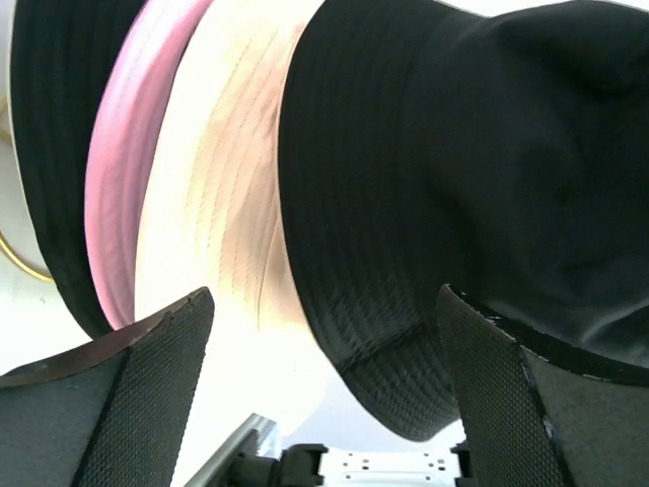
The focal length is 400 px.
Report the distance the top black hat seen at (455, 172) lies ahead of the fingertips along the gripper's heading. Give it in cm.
5
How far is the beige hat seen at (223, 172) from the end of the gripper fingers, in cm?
7
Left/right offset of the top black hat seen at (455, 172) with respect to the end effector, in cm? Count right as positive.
6
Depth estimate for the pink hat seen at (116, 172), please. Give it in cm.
15
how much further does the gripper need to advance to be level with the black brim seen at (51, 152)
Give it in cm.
5
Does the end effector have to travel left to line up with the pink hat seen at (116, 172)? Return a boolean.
True
